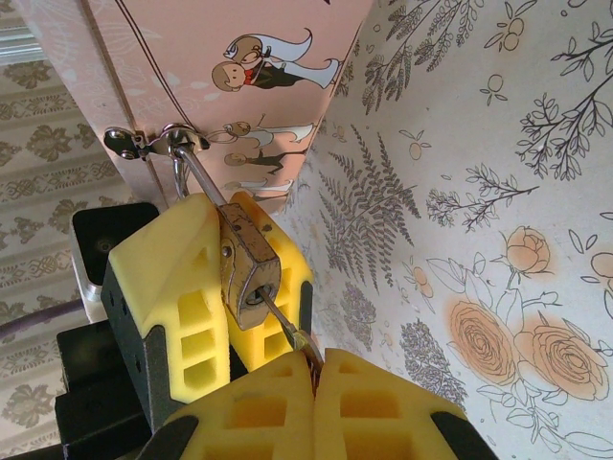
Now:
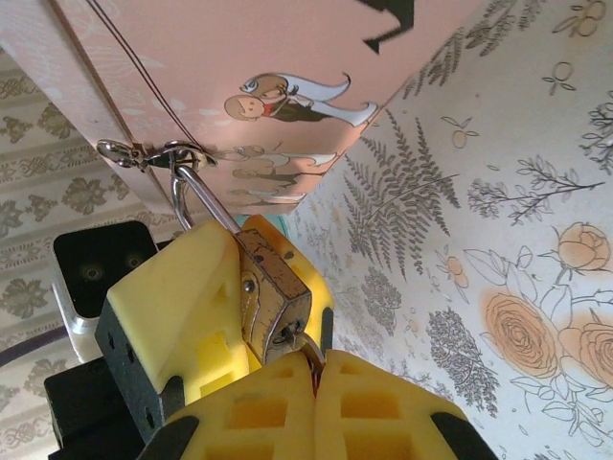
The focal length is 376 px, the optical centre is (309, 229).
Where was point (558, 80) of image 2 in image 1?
[493, 91]
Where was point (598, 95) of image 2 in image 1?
[526, 104]
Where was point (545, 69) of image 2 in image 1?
[481, 81]
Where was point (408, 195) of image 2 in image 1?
[375, 208]
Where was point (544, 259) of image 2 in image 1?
[496, 264]
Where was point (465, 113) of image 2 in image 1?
[419, 126]
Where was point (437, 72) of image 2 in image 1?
[392, 88]
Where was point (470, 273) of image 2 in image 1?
[434, 282]
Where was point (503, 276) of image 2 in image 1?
[462, 283]
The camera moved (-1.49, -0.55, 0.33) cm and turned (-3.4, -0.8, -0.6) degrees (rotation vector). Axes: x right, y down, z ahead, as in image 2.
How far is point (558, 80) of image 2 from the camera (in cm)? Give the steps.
In image 1: (493, 91)
Lens distortion: small
Corrected for the turn = (493, 91) rotated by (3.4, 0.8, 0.6) degrees = (506, 66)
Shift in x = 506 - 558 = -52 px
Pixels from centre = 506 - 309 = 197 px
Depth = (focal length · move right - pixels from centre · move ahead) / shift = (376 · (-1.49) - 197 · 0.33) / (-52) = (-560.24 - 65.01) / (-52) = -625.25 / (-52) = 12.0 cm
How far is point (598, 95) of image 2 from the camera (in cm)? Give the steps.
In image 1: (526, 104)
Lens distortion: small
Corrected for the turn = (526, 104) rotated by (3.4, 0.8, 0.6) degrees = (539, 80)
Shift in x = 539 - 598 = -59 px
Pixels from centre = 539 - 309 = 230 px
Depth = (focal length · move right - pixels from centre · move ahead) / shift = (376 · (-1.49) - 230 · 0.33) / (-59) = (-560.24 - 75.9) / (-59) = -636.14 / (-59) = 10.8 cm
